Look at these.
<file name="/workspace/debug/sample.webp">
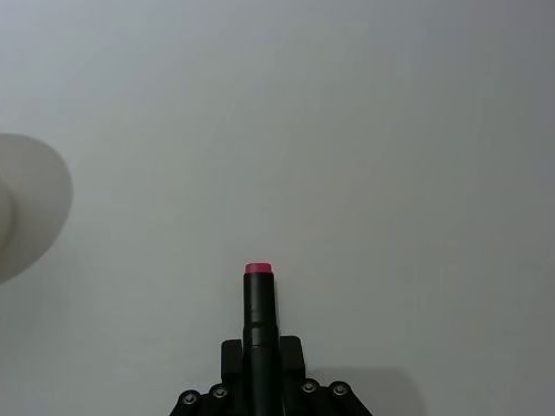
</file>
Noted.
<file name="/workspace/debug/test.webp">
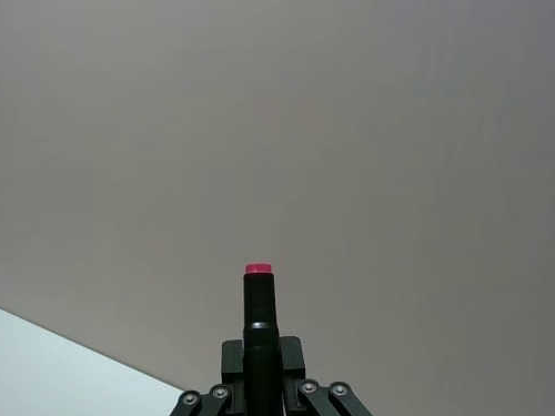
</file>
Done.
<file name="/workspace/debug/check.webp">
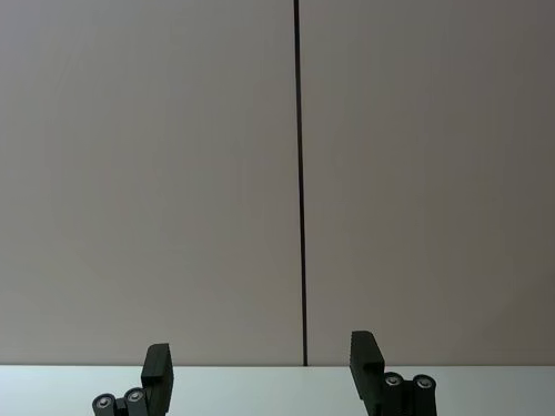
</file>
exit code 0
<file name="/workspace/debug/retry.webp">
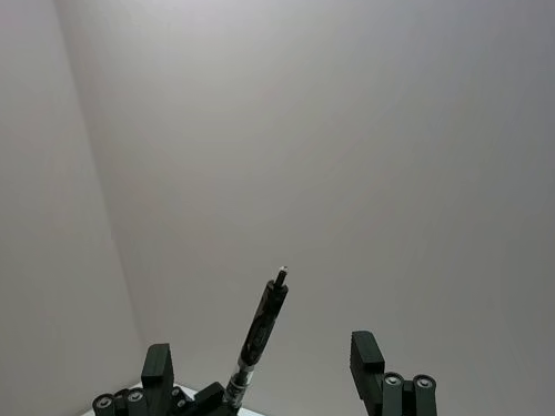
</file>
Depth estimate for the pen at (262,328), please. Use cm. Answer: 23.2
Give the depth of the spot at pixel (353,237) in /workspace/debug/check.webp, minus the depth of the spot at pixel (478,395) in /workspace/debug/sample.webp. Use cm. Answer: 23.5
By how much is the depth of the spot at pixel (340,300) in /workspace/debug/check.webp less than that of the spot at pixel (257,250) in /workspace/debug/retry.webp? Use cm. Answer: 21.1
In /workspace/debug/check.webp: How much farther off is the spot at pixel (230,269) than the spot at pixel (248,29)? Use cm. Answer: 7.7
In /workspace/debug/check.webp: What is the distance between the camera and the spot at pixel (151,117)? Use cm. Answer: 40.5
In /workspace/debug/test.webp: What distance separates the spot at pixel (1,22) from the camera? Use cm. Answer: 51.7
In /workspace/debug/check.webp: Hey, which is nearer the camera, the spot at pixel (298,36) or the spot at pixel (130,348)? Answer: spot at pixel (298,36)
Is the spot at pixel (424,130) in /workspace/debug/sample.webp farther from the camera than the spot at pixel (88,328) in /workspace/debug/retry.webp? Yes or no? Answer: no
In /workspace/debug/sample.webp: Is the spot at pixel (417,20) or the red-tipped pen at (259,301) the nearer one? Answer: red-tipped pen at (259,301)
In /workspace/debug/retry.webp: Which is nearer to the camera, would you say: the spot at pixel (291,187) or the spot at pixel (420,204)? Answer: spot at pixel (420,204)
